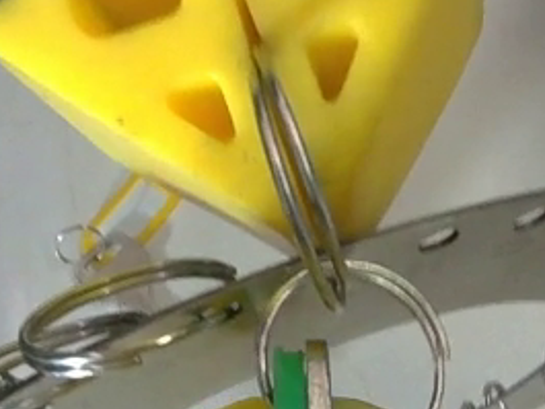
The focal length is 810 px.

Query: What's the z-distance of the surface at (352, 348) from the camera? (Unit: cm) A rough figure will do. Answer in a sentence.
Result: By my estimate, the surface at (352, 348) is 28 cm from the camera.
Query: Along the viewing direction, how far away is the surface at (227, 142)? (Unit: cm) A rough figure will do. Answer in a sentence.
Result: The distance between the lens and the surface at (227, 142) is 7 cm.
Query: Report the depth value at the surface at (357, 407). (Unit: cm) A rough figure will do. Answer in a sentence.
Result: In camera coordinates, the surface at (357, 407) has a depth of 9 cm.
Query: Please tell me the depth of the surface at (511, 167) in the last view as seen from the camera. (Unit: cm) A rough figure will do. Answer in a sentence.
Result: Seen from the camera, the surface at (511, 167) in the last view lies at a depth of 30 cm.
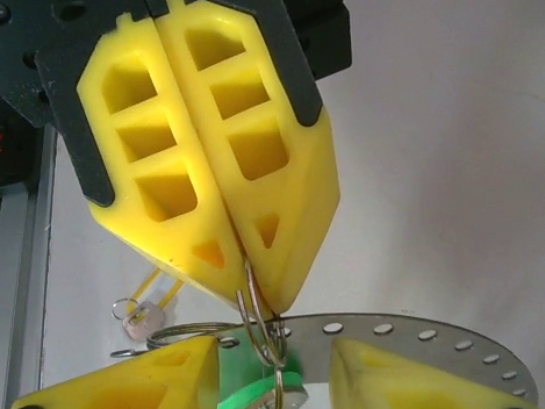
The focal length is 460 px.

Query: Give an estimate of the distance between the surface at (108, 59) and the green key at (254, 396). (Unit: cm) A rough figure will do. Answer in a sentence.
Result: The distance separating the surface at (108, 59) and the green key at (254, 396) is roughly 8 cm.
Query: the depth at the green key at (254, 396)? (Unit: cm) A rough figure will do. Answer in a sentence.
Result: The depth of the green key at (254, 396) is 10 cm.
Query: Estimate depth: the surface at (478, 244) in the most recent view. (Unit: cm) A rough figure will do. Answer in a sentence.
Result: From where the picture was taken, the surface at (478, 244) in the most recent view is about 30 cm away.
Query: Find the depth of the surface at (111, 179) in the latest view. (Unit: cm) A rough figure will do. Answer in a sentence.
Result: The distance between the lens and the surface at (111, 179) in the latest view is 9 cm.
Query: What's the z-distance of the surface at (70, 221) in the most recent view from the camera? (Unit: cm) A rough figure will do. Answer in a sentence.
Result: Relative to the camera, the surface at (70, 221) in the most recent view sits at a depth of 35 cm.
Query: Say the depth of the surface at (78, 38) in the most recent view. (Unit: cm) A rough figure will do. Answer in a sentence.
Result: In camera coordinates, the surface at (78, 38) in the most recent view has a depth of 10 cm.
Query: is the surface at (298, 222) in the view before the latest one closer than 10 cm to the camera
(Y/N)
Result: Y
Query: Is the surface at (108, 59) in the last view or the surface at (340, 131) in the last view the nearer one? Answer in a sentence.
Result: In the depth comparison of the surface at (108, 59) in the last view and the surface at (340, 131) in the last view, the closer one is the surface at (108, 59) in the last view.
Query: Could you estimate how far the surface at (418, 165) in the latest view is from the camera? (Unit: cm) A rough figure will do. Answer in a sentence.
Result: The range from the camera to the surface at (418, 165) in the latest view is 35 cm.
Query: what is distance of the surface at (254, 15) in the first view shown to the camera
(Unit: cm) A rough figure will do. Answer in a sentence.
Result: The surface at (254, 15) in the first view shown has a depth from the camera of 7 cm.
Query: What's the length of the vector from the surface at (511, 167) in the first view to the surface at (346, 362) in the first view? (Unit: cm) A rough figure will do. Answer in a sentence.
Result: The surface at (511, 167) in the first view and the surface at (346, 362) in the first view sit about 10 cm from each other.
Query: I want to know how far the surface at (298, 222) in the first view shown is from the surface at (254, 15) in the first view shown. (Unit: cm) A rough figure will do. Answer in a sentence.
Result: In the real scene, the surface at (298, 222) in the first view shown and the surface at (254, 15) in the first view shown are separated by 2 cm, point to point.
